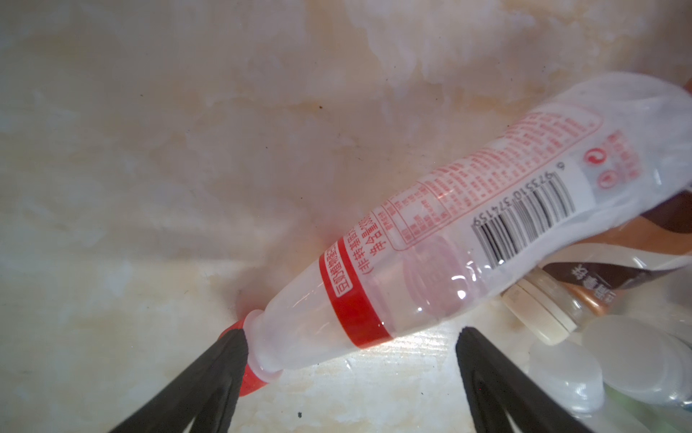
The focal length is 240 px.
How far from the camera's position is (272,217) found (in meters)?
0.12

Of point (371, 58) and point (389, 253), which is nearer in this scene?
point (389, 253)

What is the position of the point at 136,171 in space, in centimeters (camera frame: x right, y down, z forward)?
(-9.9, -1.5, 11.1)

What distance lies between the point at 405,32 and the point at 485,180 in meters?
0.08

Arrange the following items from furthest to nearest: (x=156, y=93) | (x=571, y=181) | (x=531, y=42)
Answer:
(x=531, y=42), (x=156, y=93), (x=571, y=181)

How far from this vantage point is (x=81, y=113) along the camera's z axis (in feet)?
0.34

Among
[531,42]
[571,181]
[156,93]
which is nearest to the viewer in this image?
[571,181]

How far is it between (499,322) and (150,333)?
0.20 meters

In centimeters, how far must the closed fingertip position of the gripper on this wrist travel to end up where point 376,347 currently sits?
6.2

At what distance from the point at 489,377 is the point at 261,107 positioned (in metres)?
0.13

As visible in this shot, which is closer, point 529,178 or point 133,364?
point 529,178

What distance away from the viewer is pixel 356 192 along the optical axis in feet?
0.43

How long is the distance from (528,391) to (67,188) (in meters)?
0.19

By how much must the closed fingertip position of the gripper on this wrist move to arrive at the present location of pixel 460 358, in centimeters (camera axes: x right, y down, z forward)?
(4.4, 0.5, 0.1)

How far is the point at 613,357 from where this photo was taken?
0.14m

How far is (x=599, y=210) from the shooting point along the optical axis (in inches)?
3.34

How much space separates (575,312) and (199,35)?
22.4 cm

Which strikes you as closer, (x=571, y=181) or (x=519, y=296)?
(x=571, y=181)

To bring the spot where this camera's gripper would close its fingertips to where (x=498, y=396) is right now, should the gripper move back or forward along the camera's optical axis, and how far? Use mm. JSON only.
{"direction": "back", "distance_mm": 22}

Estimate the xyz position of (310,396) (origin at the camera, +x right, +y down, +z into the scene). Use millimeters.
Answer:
(-24, 105, 143)

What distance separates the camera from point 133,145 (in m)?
0.11

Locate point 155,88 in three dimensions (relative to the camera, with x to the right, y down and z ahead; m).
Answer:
(-0.087, -0.049, 0.108)

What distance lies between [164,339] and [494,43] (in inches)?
8.92

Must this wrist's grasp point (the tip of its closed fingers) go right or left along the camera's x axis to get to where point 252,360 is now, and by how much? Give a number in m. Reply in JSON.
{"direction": "left", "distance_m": 0.040}

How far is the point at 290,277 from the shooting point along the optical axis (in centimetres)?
13.1

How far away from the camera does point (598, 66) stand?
0.14m

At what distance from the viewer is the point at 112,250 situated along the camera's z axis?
4.50 inches
